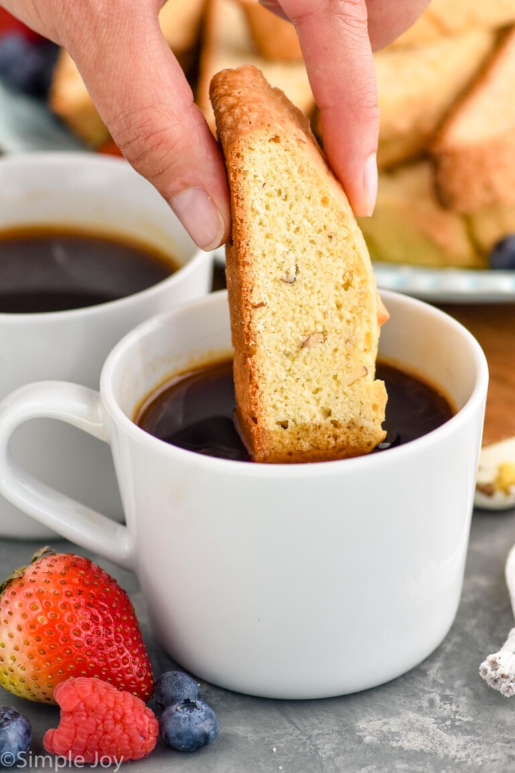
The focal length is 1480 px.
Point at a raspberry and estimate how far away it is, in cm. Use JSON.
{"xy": [100, 723], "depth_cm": 30.8}
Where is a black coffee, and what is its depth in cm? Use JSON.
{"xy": [214, 411], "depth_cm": 36.0}
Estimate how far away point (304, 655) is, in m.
0.33
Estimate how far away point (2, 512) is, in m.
0.39
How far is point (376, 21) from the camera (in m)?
0.37
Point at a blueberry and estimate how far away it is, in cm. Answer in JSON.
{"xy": [188, 725], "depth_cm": 31.5}
